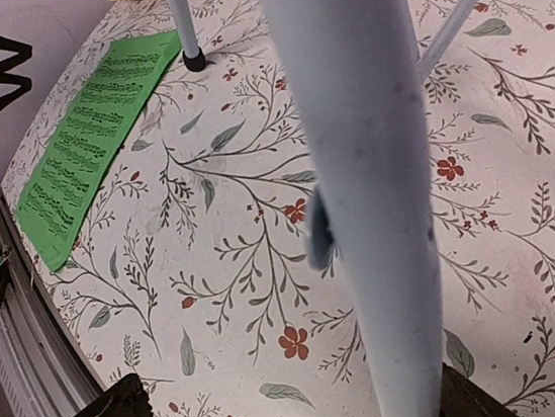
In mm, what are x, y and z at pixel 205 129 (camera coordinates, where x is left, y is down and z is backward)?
(56, -62, -262)

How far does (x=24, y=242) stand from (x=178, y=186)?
0.284m

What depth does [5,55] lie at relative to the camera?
0.466m

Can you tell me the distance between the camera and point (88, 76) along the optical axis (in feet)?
1.459

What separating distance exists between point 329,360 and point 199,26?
343 mm

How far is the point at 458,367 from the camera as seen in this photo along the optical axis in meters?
0.130

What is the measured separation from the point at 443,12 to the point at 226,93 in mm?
179

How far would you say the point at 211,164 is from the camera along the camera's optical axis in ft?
0.800

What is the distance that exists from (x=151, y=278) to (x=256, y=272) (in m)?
0.087

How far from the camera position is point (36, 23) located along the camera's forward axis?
49.8cm

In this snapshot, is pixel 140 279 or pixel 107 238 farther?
pixel 107 238

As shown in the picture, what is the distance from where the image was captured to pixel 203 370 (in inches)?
7.39

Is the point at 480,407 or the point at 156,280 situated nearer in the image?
the point at 480,407

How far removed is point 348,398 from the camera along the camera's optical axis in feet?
0.484

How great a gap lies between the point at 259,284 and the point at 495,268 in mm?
126

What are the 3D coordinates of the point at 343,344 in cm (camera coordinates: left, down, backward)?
(-3.2, 6.7, -15.9)

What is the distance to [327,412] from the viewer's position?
14.9 centimetres

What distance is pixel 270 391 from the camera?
0.166 m

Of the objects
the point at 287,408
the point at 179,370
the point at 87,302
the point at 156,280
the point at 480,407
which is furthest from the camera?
the point at 87,302

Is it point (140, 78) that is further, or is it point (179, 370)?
point (140, 78)

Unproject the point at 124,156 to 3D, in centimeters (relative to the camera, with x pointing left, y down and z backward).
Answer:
(14.5, -5.0, -30.4)

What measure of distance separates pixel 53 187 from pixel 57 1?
1.472 ft

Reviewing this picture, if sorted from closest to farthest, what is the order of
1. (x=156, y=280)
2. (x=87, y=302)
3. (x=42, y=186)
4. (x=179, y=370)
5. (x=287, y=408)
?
(x=287, y=408)
(x=179, y=370)
(x=156, y=280)
(x=87, y=302)
(x=42, y=186)
